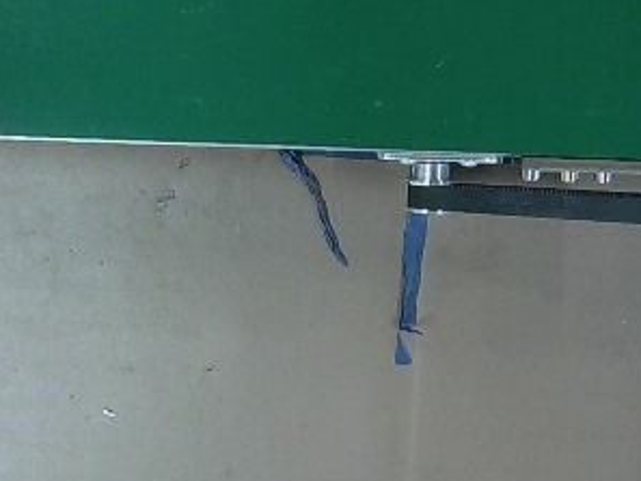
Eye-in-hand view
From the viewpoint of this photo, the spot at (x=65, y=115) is 39.4 centimeters away.
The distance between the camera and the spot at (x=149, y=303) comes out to 47.9 centimeters.
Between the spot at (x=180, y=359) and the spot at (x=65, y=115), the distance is 14.2 centimeters.
